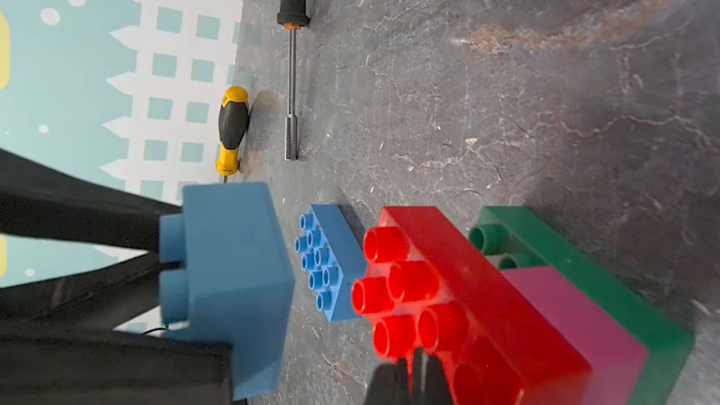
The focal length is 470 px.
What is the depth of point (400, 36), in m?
0.249
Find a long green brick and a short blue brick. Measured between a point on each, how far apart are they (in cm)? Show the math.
Long green brick: at (509, 232), depth ≈ 14.2 cm
Short blue brick: at (232, 286), depth ≈ 8.8 cm
Offset across the image ≈ 6.5 cm
Depth offset = 14.2 − 8.8 = 5.4 cm
Total distance = √(offset across the image² + depth offset²) = √(6.5² + 5.4²) = 8.5 cm
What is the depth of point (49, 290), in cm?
11.9
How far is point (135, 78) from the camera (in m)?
0.642
